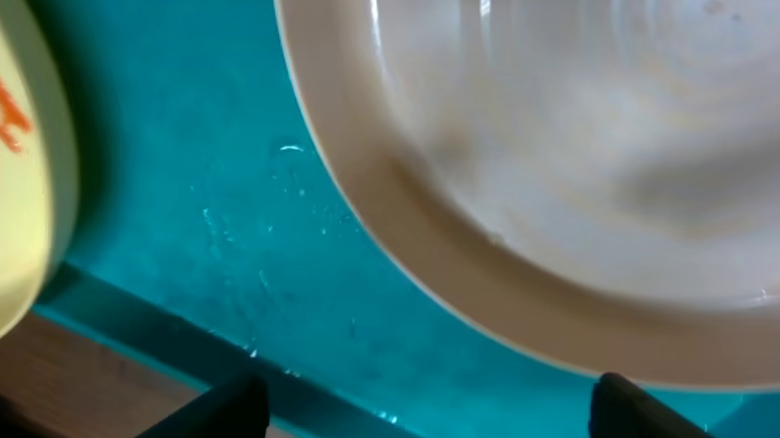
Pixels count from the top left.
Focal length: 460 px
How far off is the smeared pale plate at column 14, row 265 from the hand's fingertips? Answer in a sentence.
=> The gap from the gripper tips to the smeared pale plate at column 14, row 265 is around 17cm.
